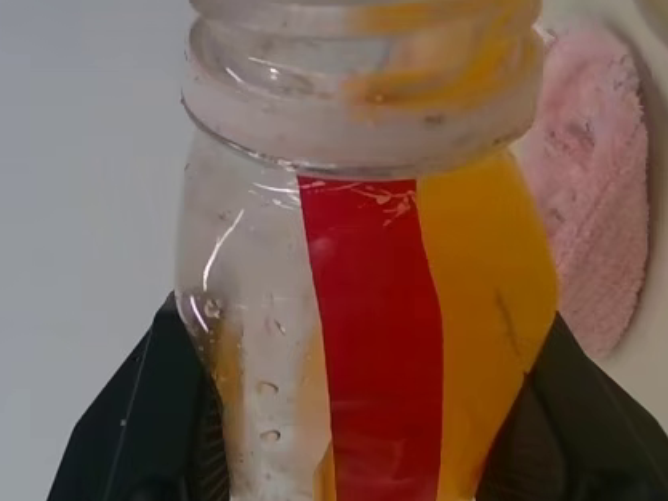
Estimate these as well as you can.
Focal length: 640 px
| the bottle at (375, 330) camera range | 2.5 in |
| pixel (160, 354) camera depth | 2.8 in |
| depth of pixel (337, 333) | 2.5 in |
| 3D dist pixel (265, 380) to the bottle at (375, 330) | 0.5 in |
